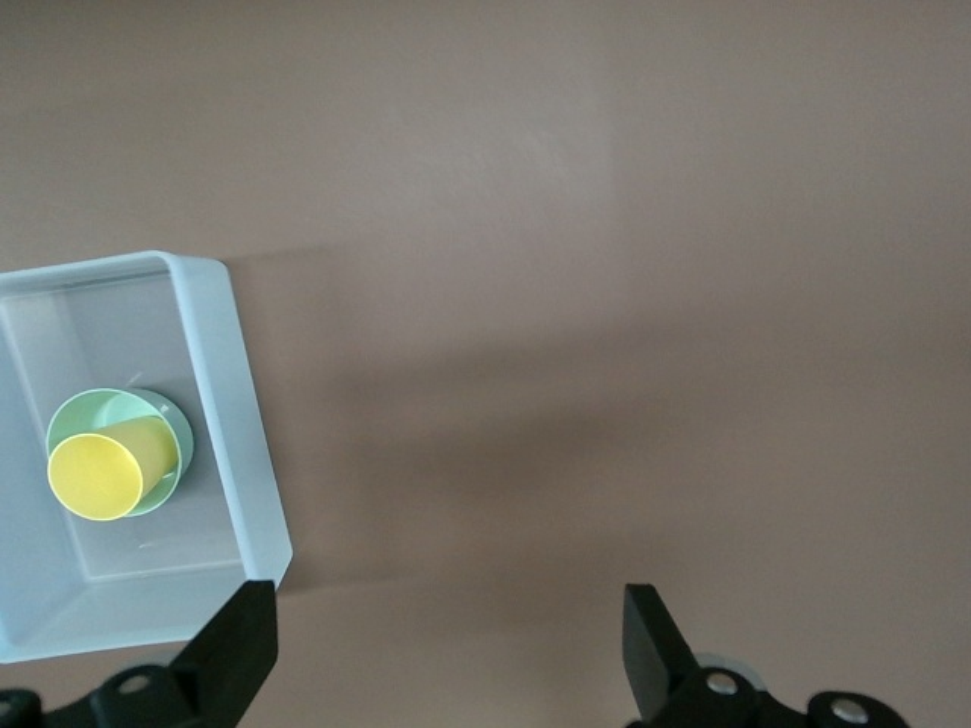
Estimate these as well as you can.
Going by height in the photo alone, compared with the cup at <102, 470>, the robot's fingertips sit lower.
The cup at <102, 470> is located 42.7 centimeters from the end effector's fingertips.
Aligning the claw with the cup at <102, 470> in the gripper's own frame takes 30.1 centimeters left and 4.5 centimeters down.
